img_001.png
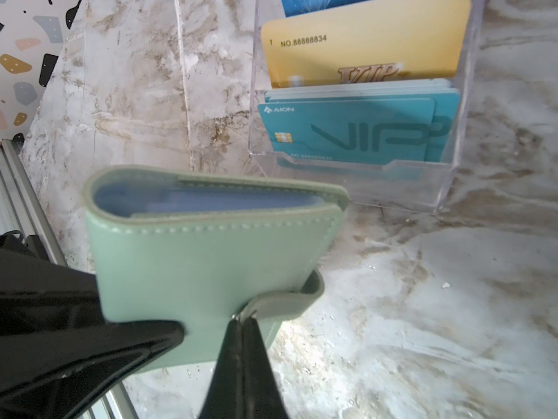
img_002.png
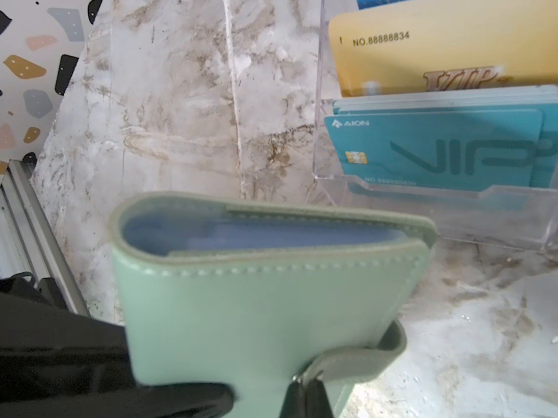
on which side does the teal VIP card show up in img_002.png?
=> right
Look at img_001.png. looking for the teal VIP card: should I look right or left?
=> right
